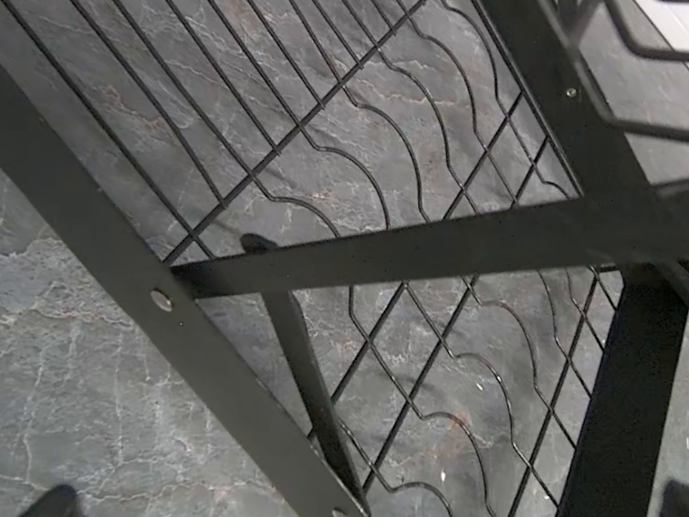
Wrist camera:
The camera's distance to point (224, 83) comes out to 27.4 centimetres.
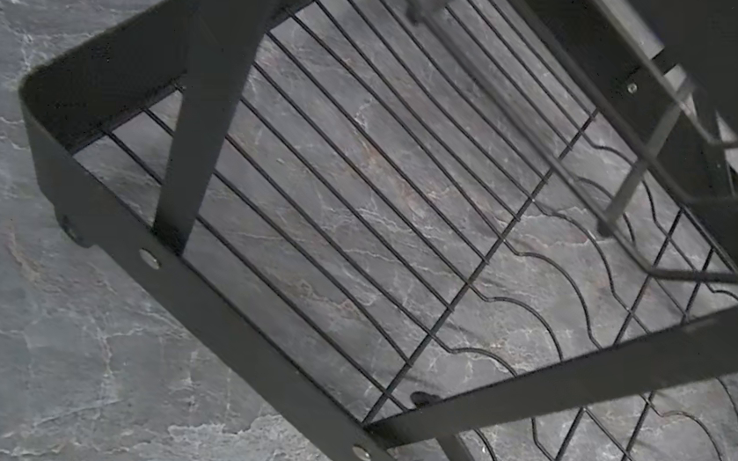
The camera's distance to point (723, 95) comes out to 6.8 centimetres.
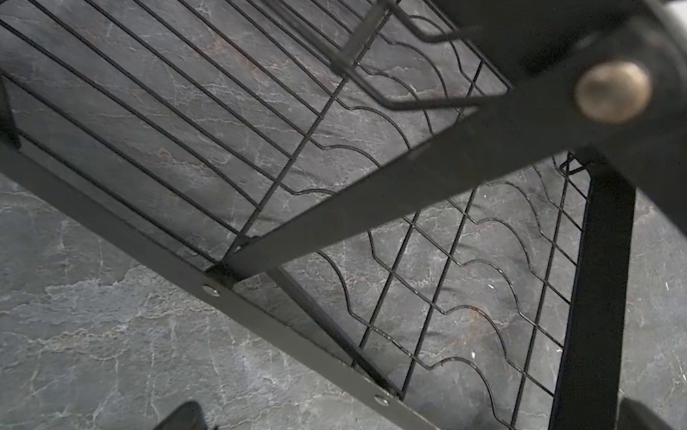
The camera's distance to point (239, 367) comes out to 25.9 centimetres.
